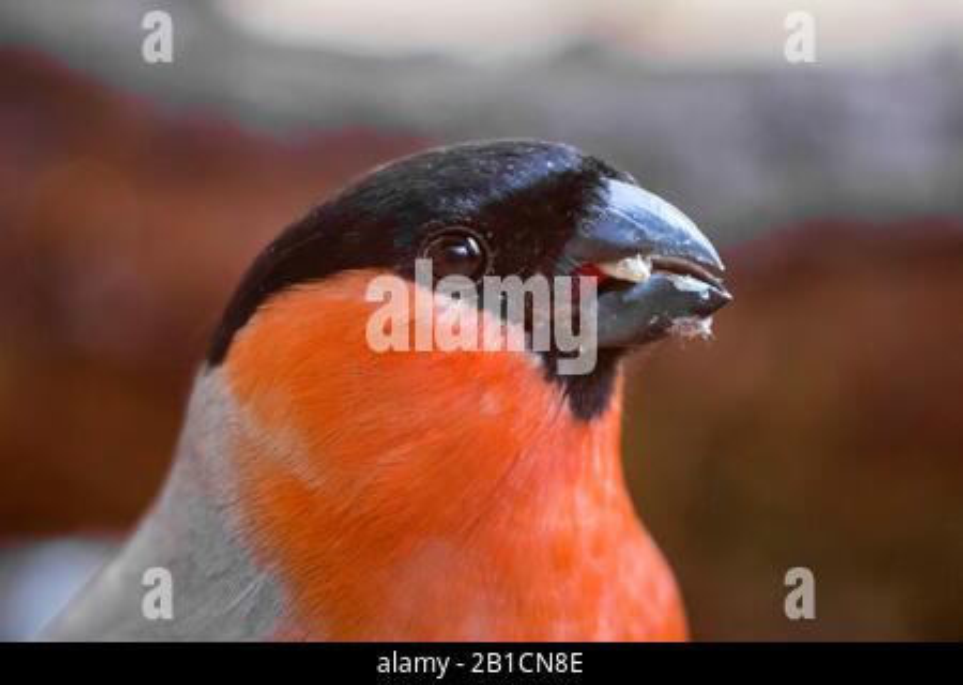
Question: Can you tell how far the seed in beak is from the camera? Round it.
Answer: 14 centimeters

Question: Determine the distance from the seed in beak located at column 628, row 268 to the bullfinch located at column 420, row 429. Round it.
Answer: 2 centimeters

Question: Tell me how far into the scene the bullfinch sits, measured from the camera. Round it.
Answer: 14 centimeters

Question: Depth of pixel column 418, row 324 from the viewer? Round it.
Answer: 14 centimeters

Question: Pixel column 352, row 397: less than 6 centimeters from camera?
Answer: nope

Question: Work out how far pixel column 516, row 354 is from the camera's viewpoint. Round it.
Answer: 14 centimeters

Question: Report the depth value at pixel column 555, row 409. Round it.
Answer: 14 centimeters

